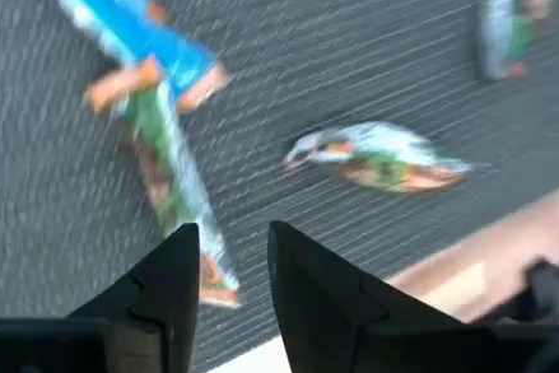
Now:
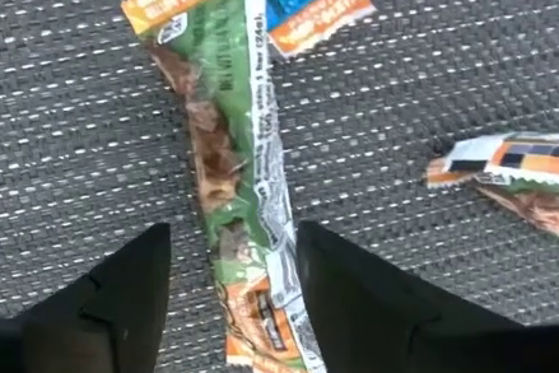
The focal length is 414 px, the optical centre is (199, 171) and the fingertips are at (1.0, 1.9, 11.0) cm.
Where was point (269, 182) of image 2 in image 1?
[188, 182]
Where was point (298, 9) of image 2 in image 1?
[190, 86]
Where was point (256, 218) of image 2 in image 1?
[184, 203]
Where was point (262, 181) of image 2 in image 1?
[184, 182]
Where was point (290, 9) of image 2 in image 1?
[185, 87]
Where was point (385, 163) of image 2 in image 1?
[257, 159]
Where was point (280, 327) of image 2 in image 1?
[209, 264]
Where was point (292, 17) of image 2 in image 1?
[186, 91]
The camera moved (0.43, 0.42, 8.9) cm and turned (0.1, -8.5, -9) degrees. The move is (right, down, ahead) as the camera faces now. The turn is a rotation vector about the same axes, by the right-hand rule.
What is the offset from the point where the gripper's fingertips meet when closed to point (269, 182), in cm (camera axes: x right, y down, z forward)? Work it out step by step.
Same point in image 1: (188, 182)
Lens distortion: small
Corrected for the turn = (188, 182) rotated by (-0.1, 8.5, 9) degrees = (248, 186)
Parallax in x = 248 − 269 = -21 px
Pixels from centre = 248 − 199 = 49 px
Depth = (focal length × move right − pixels from centre × move ahead) / parallax = (414 × 0.43 − 49 × 8.9) / (-21) = (178.02 − 436.1) / (-21) = -258.08 / (-21) = 12.3 cm
Right of the camera = (x − centre x) × depth / focal length = (269 − 199) × 12.3 / 414 = 2.1 cm
Down from the camera = (y − centre y) × depth / focal length = (182 − 171) × 12.3 / 414 = 0.3 cm
Offset = (right, down, depth) − fingertips = (2.1, 0.3, 12.3) − (1.0, 1.9, 11.0) = (1.1, -1.6, 1.3) cm
Is that point where the fingertips would close? no
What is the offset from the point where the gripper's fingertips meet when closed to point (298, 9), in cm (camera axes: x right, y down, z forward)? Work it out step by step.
Same point in image 1: (190, 86)
Lens distortion: small
Corrected for the turn = (190, 86) rotated by (-0.1, 8.5, 9) degrees = (265, 90)
Parallax in y = 90 − 9 = 81 px
Pixels from centre = 90 − 171 = -81 px
Depth = (focal length × move down − pixels from centre × move ahead) / parallax = (414 × 0.42 − (-81) × 8.9) / 81 = (173.88 − (-720.9)) / 81 = 894.78 / 81 = 11.0 cm
Right of the camera = (x − centre x) × depth / focal length = (298 − 199) × 11.0 / 414 = 2.6 cm
Down from the camera = (y − centre y) × depth / focal length = (9 − 171) × 11.0 / 414 = -4.3 cm
Offset = (right, down, depth) − fingertips = (2.6, -4.3, 11.0) − (1.0, 1.9, 11.0) = (1.6, -6.2, 0.0) cm
Is that point where the fingertips would close? no
